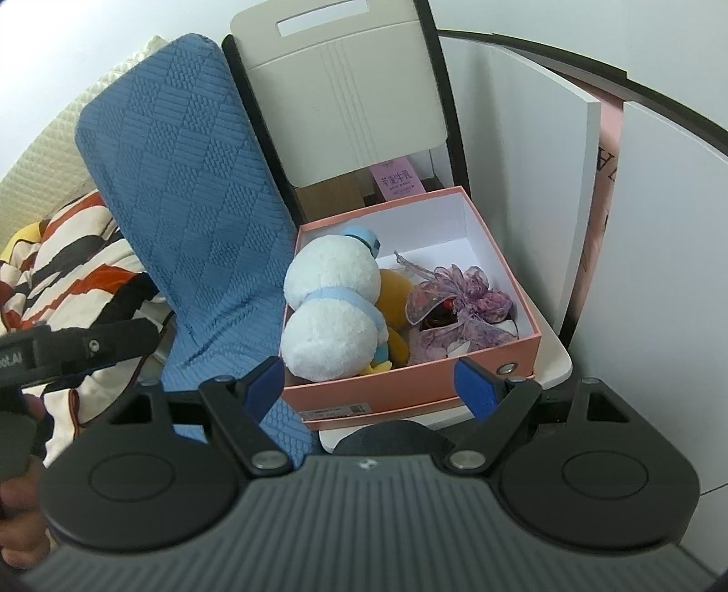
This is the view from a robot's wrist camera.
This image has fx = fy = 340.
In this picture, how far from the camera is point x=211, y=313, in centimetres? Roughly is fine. It's roughly 60 cm from the lens.
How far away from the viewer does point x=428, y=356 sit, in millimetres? Approximately 433 mm.
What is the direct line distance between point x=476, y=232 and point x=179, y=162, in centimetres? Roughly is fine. About 46 cm apart.
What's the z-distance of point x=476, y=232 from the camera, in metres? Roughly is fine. Somewhere near 0.50 m.
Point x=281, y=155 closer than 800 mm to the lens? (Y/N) Y
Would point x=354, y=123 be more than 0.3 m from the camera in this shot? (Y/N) Y
